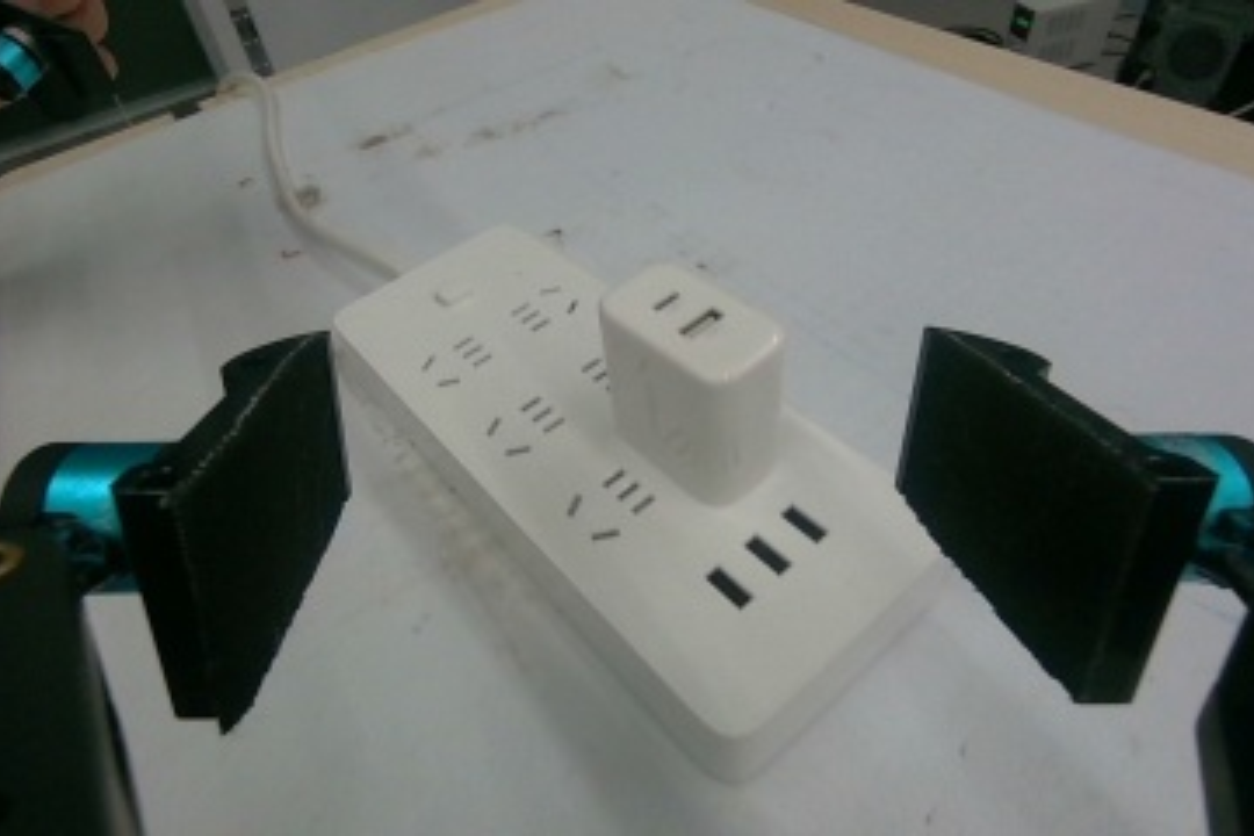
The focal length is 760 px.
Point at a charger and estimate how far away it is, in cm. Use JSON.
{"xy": [694, 374], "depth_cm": 17.9}
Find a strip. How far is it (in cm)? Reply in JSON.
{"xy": [541, 506], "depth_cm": 21.7}
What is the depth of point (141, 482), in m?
0.073
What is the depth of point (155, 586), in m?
0.073
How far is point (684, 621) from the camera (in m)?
0.186
